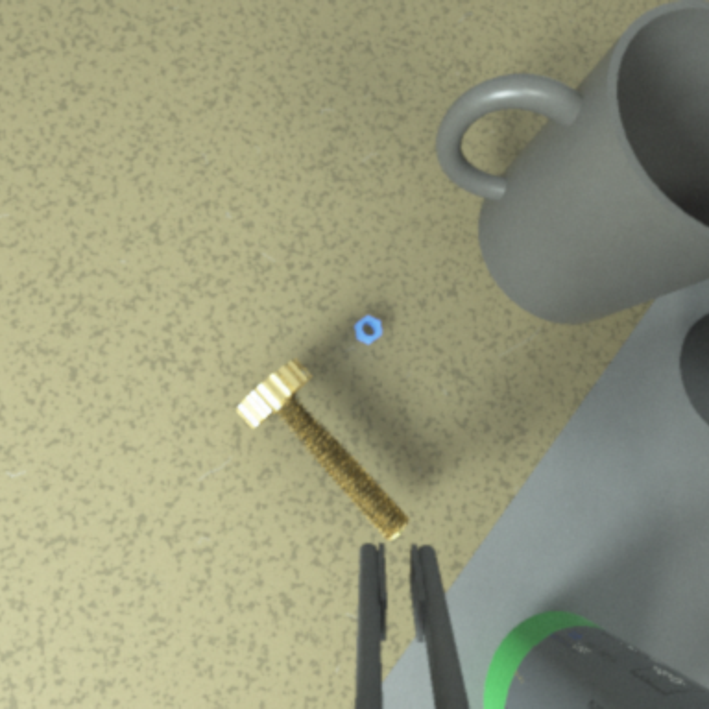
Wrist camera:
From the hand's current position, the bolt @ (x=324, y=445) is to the left.
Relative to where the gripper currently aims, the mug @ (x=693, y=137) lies 12.0 centimeters to the right and 13.7 centimeters up.
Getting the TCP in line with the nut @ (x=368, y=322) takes 1.0 centimeters to the left and 6.4 centimeters up.
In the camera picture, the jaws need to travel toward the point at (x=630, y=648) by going down.
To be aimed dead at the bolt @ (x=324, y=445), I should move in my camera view up.
